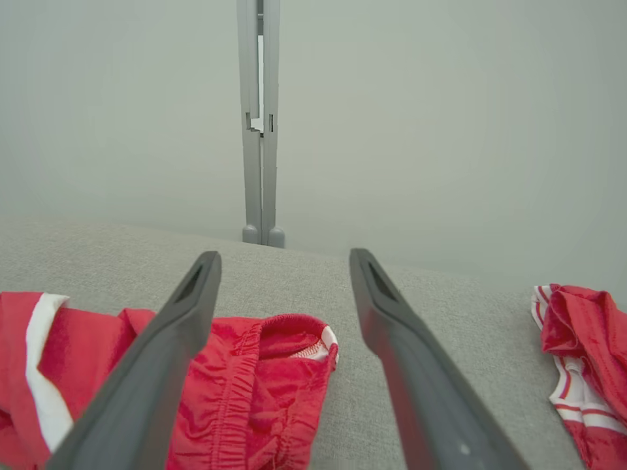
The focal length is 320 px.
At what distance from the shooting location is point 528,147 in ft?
2.05

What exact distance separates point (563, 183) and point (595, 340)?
0.48 meters

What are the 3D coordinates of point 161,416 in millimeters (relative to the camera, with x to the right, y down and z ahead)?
(-31, 37, 62)

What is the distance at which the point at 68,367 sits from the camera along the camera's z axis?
18.1cm

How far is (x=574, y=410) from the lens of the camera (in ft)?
0.82

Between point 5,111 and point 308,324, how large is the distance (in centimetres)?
100.1

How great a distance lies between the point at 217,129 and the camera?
2.248 feet

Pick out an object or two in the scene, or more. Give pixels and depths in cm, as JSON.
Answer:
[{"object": "garment", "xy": [247, 391], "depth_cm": 18.4}]

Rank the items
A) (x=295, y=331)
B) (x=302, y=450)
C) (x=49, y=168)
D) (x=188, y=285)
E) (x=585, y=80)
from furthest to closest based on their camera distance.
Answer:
(x=49, y=168), (x=585, y=80), (x=295, y=331), (x=302, y=450), (x=188, y=285)

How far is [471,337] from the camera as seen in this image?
1.041ft

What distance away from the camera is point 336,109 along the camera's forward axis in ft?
2.09

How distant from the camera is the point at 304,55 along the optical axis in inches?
23.71

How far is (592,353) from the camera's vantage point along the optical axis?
262 mm

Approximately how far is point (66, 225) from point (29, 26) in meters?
0.56

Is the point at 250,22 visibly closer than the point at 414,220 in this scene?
Yes

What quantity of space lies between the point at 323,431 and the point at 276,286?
16.5 cm

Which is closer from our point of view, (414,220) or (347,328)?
(347,328)

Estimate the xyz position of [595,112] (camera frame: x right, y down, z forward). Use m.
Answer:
(0.478, -0.208, 0.587)
